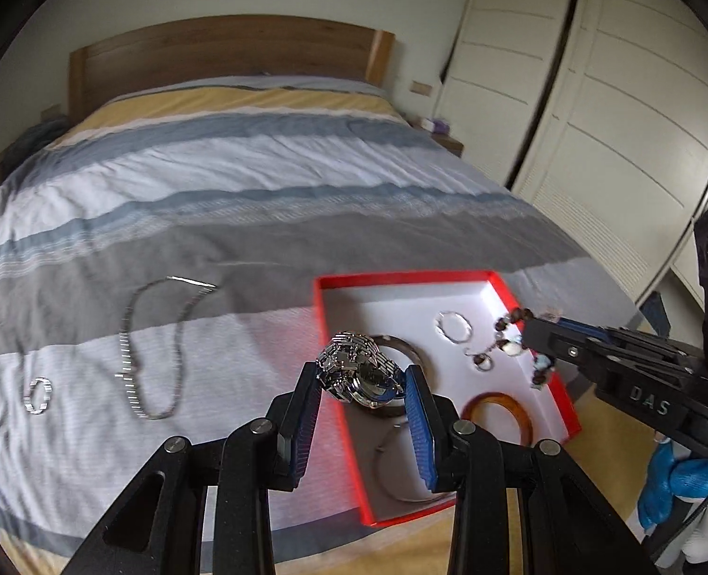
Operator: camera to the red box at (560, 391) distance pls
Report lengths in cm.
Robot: 21.1 cm
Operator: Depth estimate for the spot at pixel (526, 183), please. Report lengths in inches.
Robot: 50.2 in
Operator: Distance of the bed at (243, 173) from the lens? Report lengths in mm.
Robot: 468 mm
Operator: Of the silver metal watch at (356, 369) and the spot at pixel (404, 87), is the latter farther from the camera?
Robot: yes
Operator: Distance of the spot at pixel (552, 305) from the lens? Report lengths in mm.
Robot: 351 mm
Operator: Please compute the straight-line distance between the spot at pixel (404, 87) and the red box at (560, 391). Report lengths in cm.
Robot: 195.3 cm
